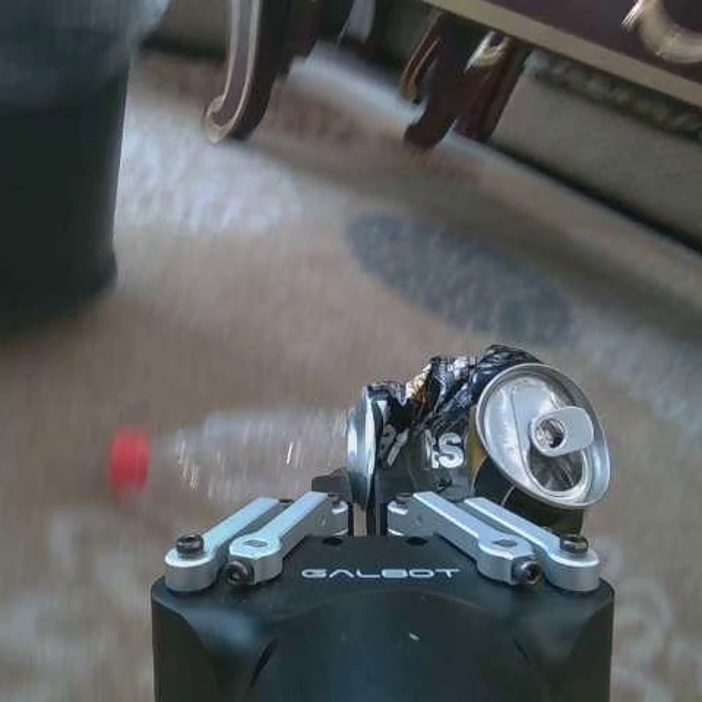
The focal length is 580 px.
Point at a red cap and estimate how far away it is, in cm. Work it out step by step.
Position in the image: (129, 454)
Endpoints: (110, 459), (148, 459)
Size in pixels = 148 - 110 = 38 px
Actual size ~ 2.0 cm
Distance from the camera = focal length * actual size / size in pixels = 580 * 2.0 / 38 = 30.5 cm
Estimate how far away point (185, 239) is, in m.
0.64
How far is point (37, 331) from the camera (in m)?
0.43
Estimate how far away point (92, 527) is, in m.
0.32
